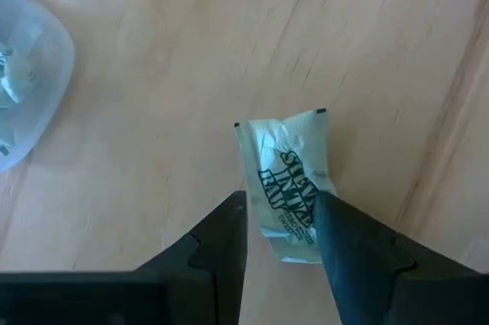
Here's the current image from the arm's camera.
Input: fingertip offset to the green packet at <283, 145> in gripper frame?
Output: 0.001m left, 0.022m up, 0.002m back
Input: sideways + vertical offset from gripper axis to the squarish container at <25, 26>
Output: 0.096m left, 0.058m up
